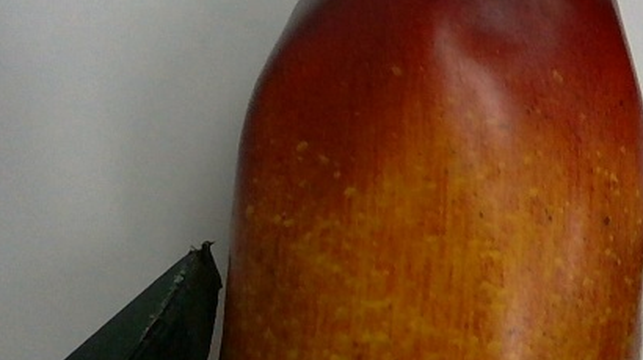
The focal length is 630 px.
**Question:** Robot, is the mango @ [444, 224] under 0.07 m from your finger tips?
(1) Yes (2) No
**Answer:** (1)

